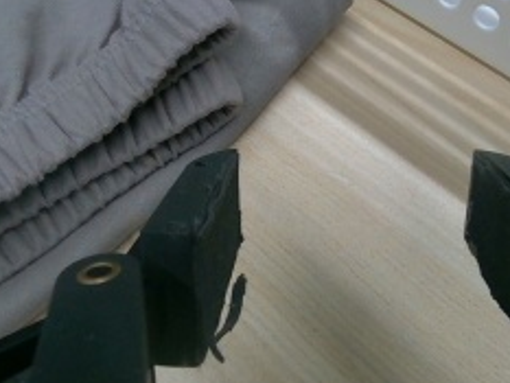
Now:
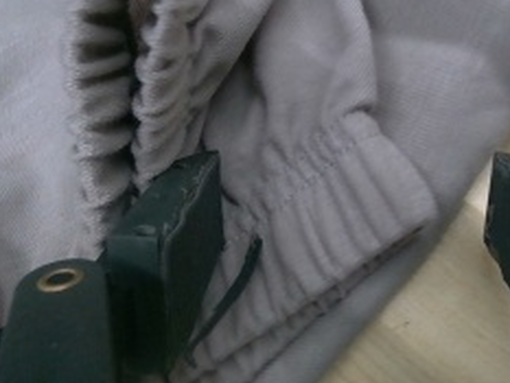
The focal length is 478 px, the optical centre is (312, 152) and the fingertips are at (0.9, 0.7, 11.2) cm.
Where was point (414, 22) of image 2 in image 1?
out of view
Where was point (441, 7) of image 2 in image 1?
out of view
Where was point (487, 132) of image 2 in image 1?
[280, 60]
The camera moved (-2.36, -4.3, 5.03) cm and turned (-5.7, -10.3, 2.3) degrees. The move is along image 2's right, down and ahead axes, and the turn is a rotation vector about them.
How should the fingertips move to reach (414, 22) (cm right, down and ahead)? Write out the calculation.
Same point in image 1: out of view, so can't triangulate
Depth ≈ 9.9 cm
Right of the camera = (x − centre x) × depth / focal length = (414 − 312) × 9.9 / 478 = 2.1 cm
Down from the camera = (y − centre y) × depth / focal length = (22 − 152) × 9.9 / 478 = -2.7 cm
From the fingertips = (right, down, depth) − fingertips = (2.1, -2.7, 9.9) − (0.9, 0.7, 11.2) = (1.2, -3.4, -1.3) cm
Would the fingertips close on that exact spot? no
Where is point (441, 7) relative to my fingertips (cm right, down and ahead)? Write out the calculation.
Same point in image 1: out of view, so can't triangulate
Depth ≈ 9.7 cm
Right of the camera = (x − centre x) × depth / focal length = (441 − 312) × 9.7 / 478 = 2.6 cm
Down from the camera = (y − centre y) × depth / focal length = (7 − 152) × 9.7 / 478 = -2.9 cm
From the fingertips = (right, down, depth) − fingertips = (2.6, -2.9, 9.7) − (0.9, 0.7, 11.2) = (1.7, -3.6, -1.5) cm
Would the fingertips close on that exact spot? no
